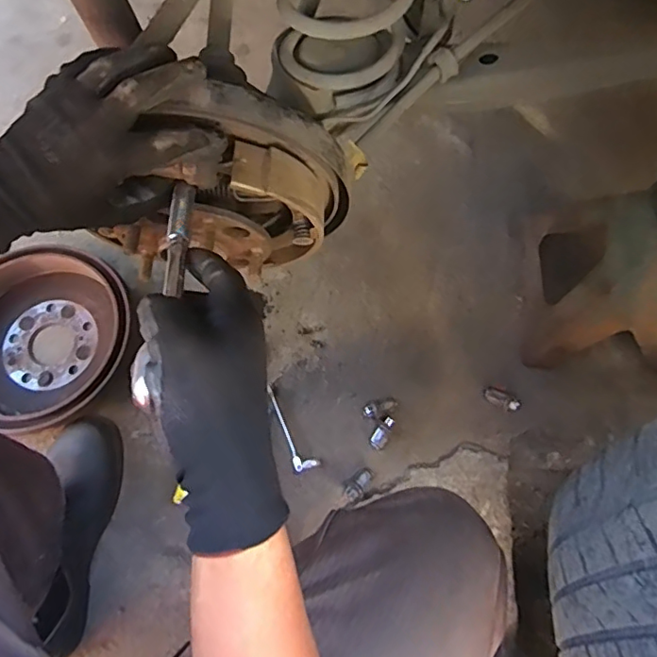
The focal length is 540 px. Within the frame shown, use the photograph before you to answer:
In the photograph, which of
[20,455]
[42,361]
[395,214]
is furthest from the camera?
[395,214]

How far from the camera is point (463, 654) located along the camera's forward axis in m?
0.472

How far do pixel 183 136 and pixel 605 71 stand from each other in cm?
42.1

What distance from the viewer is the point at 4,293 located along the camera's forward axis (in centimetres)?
82.1

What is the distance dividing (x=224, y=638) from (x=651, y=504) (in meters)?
0.244

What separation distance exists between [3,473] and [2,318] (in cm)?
31.5

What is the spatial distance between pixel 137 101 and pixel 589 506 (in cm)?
40.1

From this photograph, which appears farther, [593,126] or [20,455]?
[593,126]

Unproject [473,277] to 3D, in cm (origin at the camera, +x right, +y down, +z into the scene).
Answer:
(23.5, -8.6, 88.1)

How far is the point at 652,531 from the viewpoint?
12.39 inches

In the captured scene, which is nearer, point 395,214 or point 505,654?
point 505,654

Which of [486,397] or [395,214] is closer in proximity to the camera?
[486,397]

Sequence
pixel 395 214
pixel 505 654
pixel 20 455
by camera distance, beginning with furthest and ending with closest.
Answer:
pixel 395 214 > pixel 505 654 > pixel 20 455

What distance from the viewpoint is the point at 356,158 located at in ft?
1.792

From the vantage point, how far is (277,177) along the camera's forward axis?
414 mm

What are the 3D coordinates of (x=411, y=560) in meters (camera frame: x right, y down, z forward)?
(0.071, 0.198, 0.494)

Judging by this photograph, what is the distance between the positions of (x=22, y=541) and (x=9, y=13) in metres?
0.962

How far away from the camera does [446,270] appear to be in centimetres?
88.8

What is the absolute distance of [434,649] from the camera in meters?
0.458

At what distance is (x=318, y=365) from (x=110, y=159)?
0.517 m

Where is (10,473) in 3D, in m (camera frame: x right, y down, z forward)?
(-0.347, 0.156, 0.607)

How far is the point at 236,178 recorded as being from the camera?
39.9 centimetres

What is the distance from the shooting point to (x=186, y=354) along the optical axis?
0.288m
